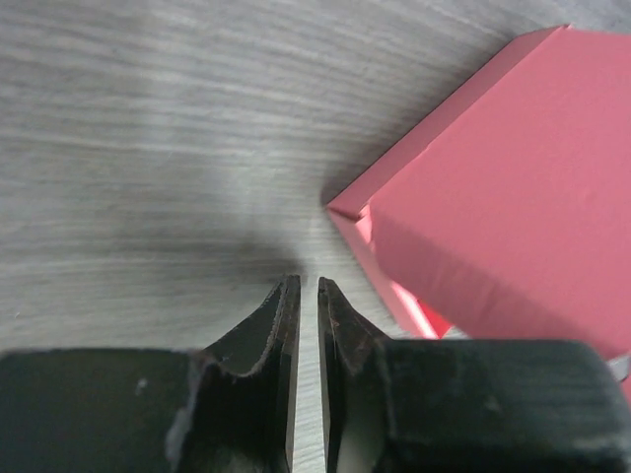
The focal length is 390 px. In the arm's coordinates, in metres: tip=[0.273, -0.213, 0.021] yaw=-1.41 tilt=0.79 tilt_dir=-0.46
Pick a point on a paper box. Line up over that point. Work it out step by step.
Paper box: pixel (489, 224)
Spot straight below the gripper: (297, 279)
Offset right in the image ~ 0.031 m
Offset up in the image ~ 0.031 m
Image right, in the arm's axes = (cos(yaw), sin(yaw)) = (cos(-1.41), sin(-1.41)) = (0.160, -0.987)
Image up, in the arm's axes = (-sin(yaw), cos(yaw)) = (0.987, 0.160)
Move = offset right * image right + offset up * image up = 0.031 * (0.160, -0.987) + 0.031 * (0.987, 0.160) = (0.036, -0.026) m
Goal = tip + move = (0.273, -0.213) + (0.036, -0.026) = (0.309, -0.239) m
Length of the move = sqrt(0.036**2 + (-0.026)**2) = 0.044 m
Lined up before moving (within 0.02 m)? 0.044 >= 0.02, so no
